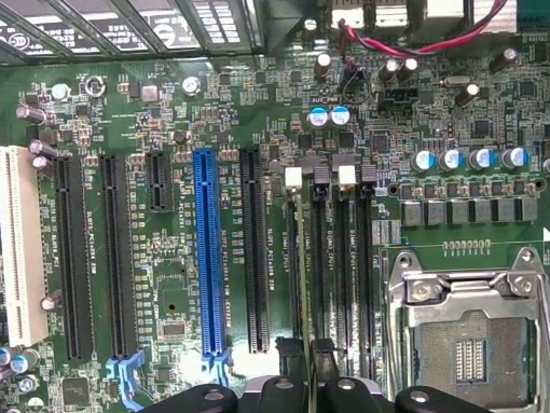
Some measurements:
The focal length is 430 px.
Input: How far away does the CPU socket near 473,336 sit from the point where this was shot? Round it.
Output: roughly 19 cm
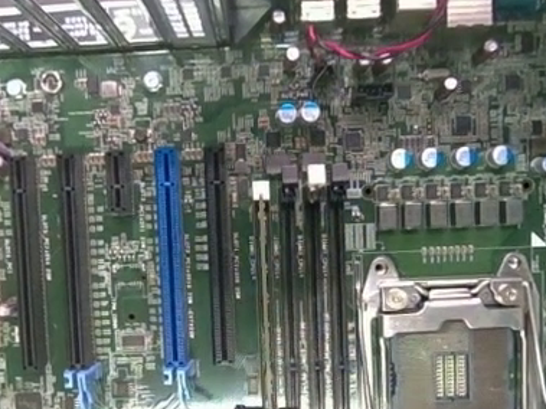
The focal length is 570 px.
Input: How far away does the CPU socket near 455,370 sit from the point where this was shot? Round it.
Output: roughly 24 cm
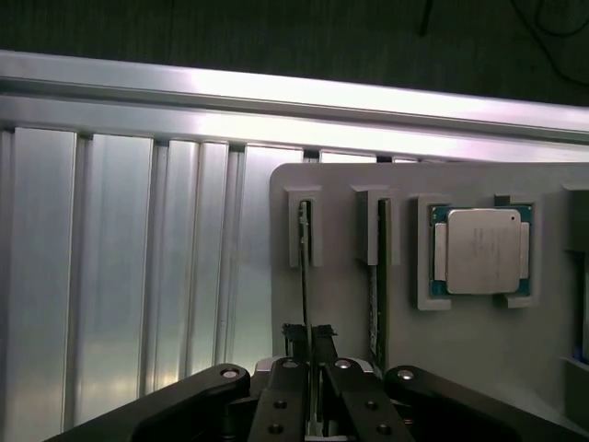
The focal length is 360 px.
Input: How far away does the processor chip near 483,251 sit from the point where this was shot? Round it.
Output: roughly 18 cm
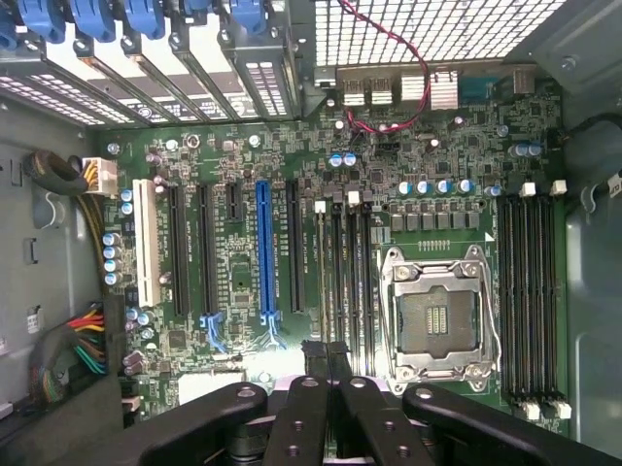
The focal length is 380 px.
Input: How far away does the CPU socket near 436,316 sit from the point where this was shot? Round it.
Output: roughly 26 cm
